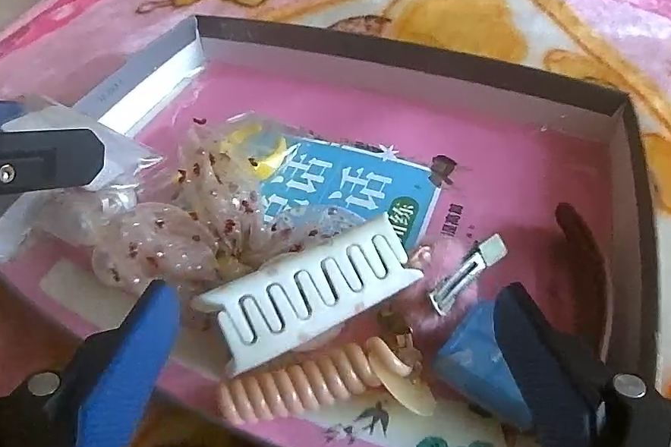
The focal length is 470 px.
Prompt: Planning a pinch grasp: is the white comb-like clip at (300, 297) narrower than the 50mm finger gap? Reply YES or NO.
Response: YES

Prompt: camera to the white comb-like clip at (300, 297) distance pls
Response: Somewhere near 143mm.

